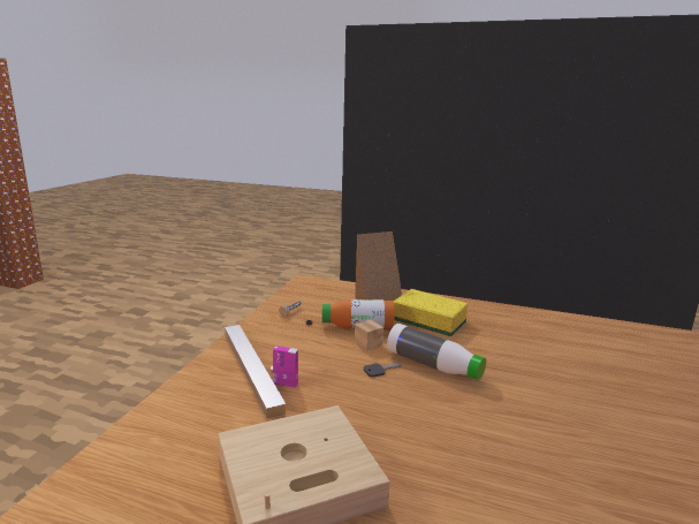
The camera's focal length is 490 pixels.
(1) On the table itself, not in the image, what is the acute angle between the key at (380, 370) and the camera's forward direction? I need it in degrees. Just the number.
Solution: 66
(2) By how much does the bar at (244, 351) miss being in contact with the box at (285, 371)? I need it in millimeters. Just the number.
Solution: 6
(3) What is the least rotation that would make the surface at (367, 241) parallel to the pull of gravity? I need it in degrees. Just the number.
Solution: 25
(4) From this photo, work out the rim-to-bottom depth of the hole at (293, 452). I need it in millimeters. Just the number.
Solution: 10
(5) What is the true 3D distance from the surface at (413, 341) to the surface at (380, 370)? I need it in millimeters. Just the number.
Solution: 61
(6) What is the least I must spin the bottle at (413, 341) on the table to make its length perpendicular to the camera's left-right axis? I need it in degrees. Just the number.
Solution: 54
